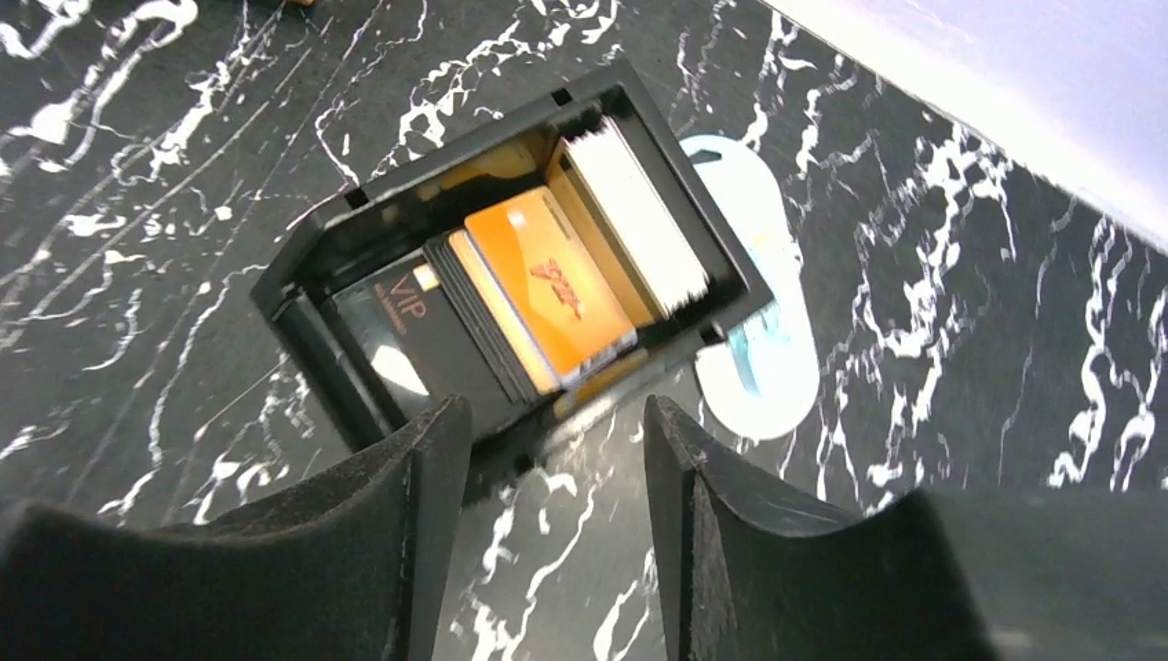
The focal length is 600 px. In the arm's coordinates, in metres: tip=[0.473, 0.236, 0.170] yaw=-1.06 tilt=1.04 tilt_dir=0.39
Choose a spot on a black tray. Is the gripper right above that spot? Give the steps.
Black tray: pixel (441, 186)
Spot straight below the gripper: (507, 419)
Gap right in the image ≈ -0.032 m
Gap up in the image ≈ 0.091 m
Image right, in the arm's axes = (cos(yaw), sin(yaw)) = (cos(-1.06), sin(-1.06)) = (0.489, -0.872)
Image up, in the arm's axes = (-sin(yaw), cos(yaw)) = (0.872, 0.489)
Move = gap right × image right + gap up × image up = -0.032 × (0.489, -0.872) + 0.091 × (0.872, 0.489) = (0.064, 0.072) m
Goal = tip + move = (0.473, 0.236) + (0.064, 0.072) = (0.537, 0.308) m
Distance to move = √(0.064² + 0.072²) = 0.096 m
Lined up (within 0.02 m)? 0.096 ≥ 0.02, so no
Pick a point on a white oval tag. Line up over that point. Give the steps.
White oval tag: pixel (766, 383)
Spot straight below the gripper: (507, 419)
Gap right in the image ≈ 0.141 m
Gap up in the image ≈ 0.019 m
Image right, in the arm's axes = (cos(yaw), sin(yaw)) = (cos(-1.06), sin(-1.06)) = (0.489, -0.872)
Image up, in the arm's axes = (-sin(yaw), cos(yaw)) = (0.872, 0.489)
Move = gap right × image right + gap up × image up = 0.141 × (0.489, -0.872) + 0.019 × (0.872, 0.489) = (0.086, -0.114) m
Goal = tip + move = (0.473, 0.236) + (0.086, -0.114) = (0.559, 0.122) m
Distance to move = √(0.086² + (-0.114)²) = 0.143 m
Lined up before moving (within 0.02 m)? 0.143 ≥ 0.02, so no
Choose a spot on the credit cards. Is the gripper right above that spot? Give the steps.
Credit cards: pixel (548, 282)
Spot straight below the gripper: (507, 419)
Gap right in the image ≈ 0.018 m
Gap up in the image ≈ 0.065 m
Image right, in the arm's axes = (cos(yaw), sin(yaw)) = (cos(-1.06), sin(-1.06)) = (0.489, -0.872)
Image up, in the arm's axes = (-sin(yaw), cos(yaw)) = (0.872, 0.489)
Move = gap right × image right + gap up × image up = 0.018 × (0.489, -0.872) + 0.065 × (0.872, 0.489) = (0.065, 0.016) m
Goal = tip + move = (0.473, 0.236) + (0.065, 0.016) = (0.538, 0.252) m
Distance to move = √(0.065² + 0.016²) = 0.067 m
Lined up (within 0.02 m)? 0.067 ≥ 0.02, so no
